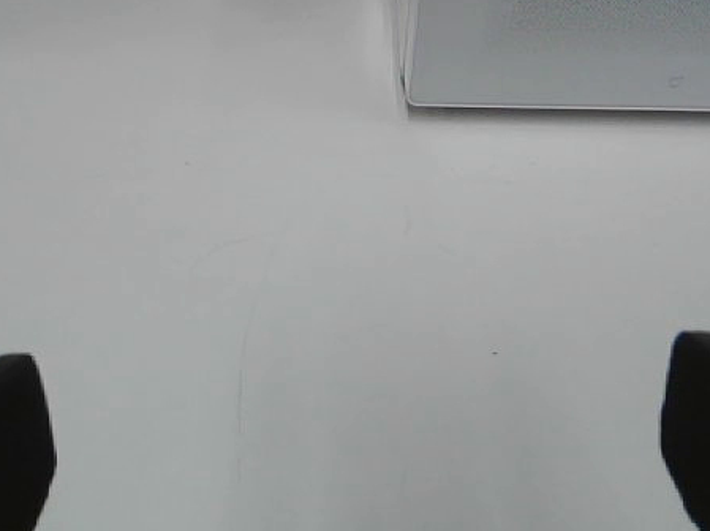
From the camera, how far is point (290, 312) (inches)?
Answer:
~17 in
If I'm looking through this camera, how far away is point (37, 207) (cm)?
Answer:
~48 cm
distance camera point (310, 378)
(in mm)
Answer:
~407 mm
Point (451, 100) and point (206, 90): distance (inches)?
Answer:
~7 in
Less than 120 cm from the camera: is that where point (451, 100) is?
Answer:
yes
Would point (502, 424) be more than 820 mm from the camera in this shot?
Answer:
no
